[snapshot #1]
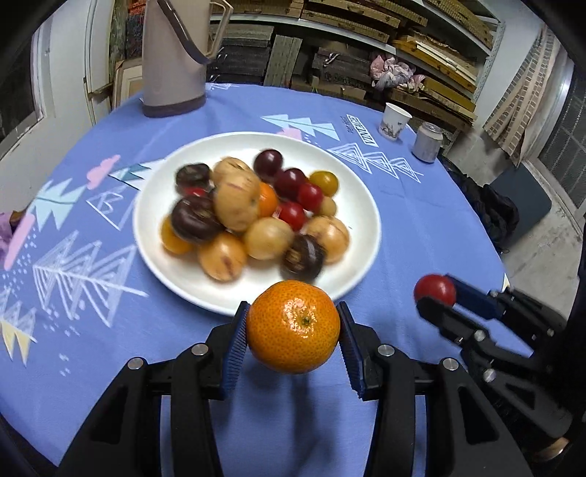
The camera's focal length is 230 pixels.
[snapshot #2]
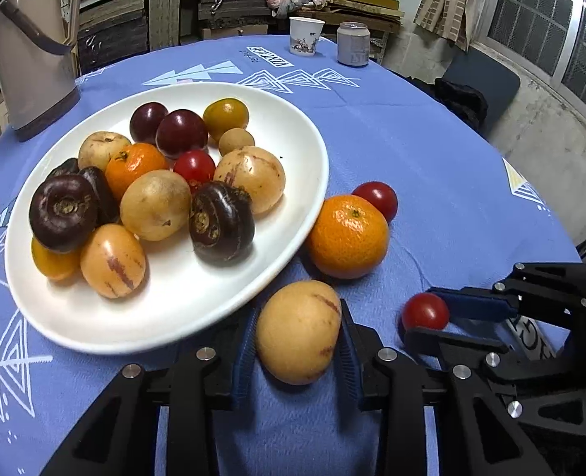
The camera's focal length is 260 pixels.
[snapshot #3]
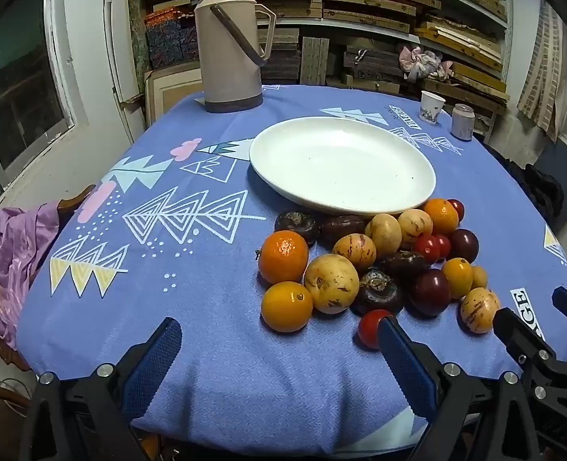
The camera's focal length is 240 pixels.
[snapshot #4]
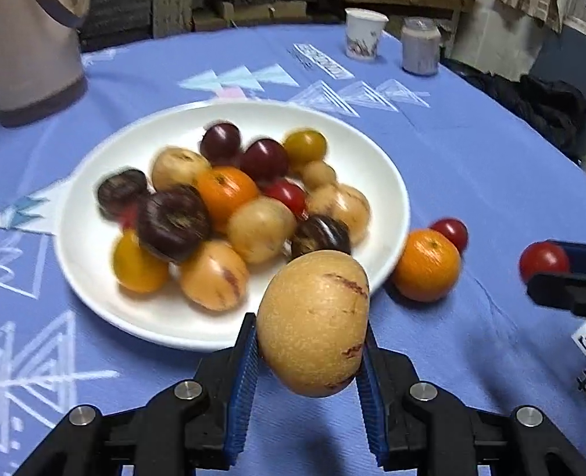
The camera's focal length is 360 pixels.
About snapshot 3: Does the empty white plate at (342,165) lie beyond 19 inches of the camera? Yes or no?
no

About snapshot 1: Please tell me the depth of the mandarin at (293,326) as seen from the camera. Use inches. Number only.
3.6

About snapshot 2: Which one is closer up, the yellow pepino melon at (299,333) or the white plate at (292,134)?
yellow pepino melon

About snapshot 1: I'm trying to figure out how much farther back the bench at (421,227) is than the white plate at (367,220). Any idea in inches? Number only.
2.4

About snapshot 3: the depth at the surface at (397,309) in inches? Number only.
6.8

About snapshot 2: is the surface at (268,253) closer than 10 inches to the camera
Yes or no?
yes

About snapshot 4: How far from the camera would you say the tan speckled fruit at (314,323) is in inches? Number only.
3.6

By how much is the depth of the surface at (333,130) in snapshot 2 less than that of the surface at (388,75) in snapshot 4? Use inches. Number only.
10.7

